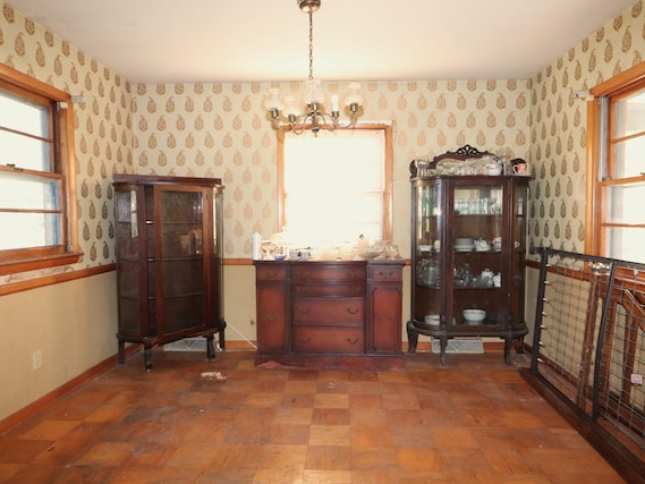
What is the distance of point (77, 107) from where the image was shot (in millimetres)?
3770

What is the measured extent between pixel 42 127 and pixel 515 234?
12.8ft

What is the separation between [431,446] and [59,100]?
139 inches

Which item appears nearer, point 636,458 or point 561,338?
point 636,458

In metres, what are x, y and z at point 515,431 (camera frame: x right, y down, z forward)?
(1.20, 1.18, 2.90)

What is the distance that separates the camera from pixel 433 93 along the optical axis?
4.63 m

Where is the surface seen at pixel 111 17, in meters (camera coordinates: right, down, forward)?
(-1.43, -1.52, 3.20)

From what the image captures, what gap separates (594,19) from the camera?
322 centimetres

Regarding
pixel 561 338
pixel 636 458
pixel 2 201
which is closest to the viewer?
pixel 636 458

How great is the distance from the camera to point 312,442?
2.79m

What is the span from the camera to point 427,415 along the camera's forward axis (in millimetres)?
3153

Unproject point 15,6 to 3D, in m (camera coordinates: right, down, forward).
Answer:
(-1.96, -1.51, 3.03)

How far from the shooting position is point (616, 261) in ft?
8.91

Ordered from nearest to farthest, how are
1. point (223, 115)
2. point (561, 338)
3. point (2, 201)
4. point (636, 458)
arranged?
point (636, 458) < point (2, 201) < point (561, 338) < point (223, 115)

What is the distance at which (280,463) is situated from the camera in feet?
8.42

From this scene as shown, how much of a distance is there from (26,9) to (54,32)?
379mm

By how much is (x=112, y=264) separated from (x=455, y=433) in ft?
10.5

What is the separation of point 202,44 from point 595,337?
12.0 ft

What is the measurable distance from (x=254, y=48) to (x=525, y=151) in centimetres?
279

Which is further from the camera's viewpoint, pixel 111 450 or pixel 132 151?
pixel 132 151

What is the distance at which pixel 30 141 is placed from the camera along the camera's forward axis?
11.0 ft

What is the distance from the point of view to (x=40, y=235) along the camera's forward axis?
11.3 feet
